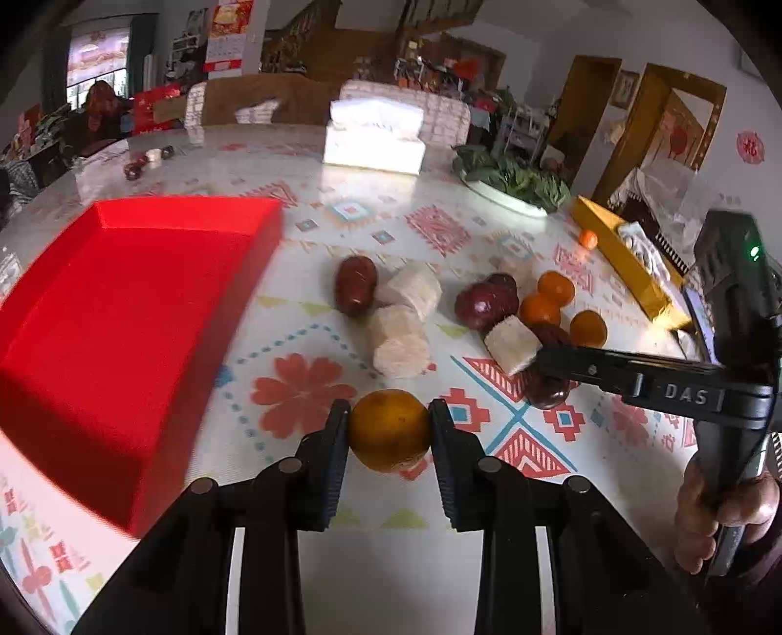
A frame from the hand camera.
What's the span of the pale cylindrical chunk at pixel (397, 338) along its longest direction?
Looks like 1.6 inches.
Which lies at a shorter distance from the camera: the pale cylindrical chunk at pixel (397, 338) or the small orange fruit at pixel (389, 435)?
The small orange fruit is closer.
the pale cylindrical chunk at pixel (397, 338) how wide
Around 1.1 inches, I'd say.
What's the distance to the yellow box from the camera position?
It's about 16.5 inches away.
